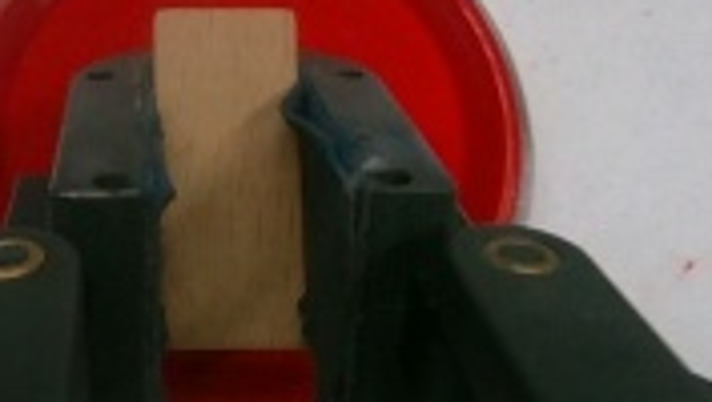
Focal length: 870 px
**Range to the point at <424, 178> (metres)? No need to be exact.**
0.08 m.

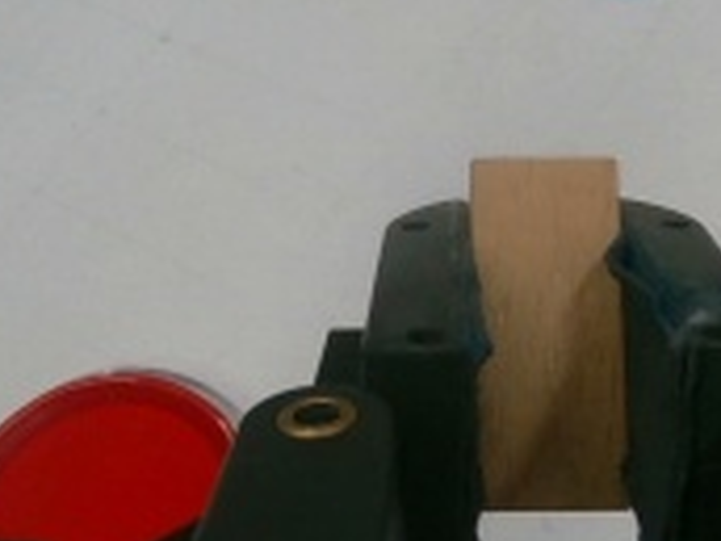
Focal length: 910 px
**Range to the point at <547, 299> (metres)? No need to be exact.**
0.10 m.

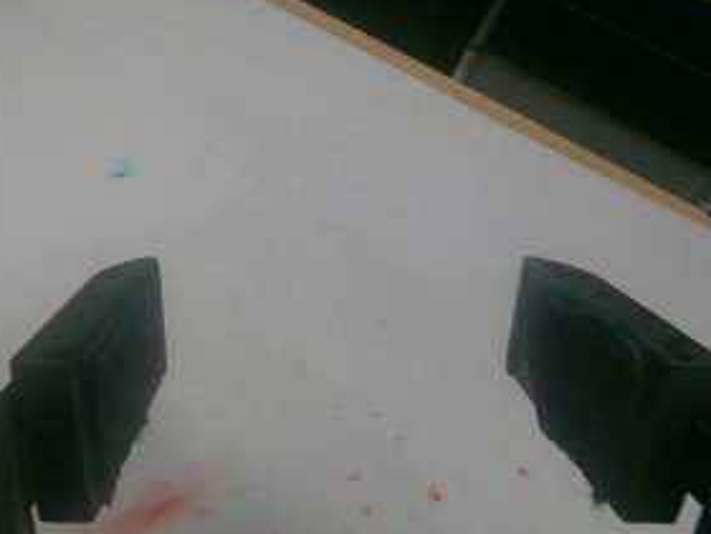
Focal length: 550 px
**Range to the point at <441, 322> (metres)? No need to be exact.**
0.24 m.

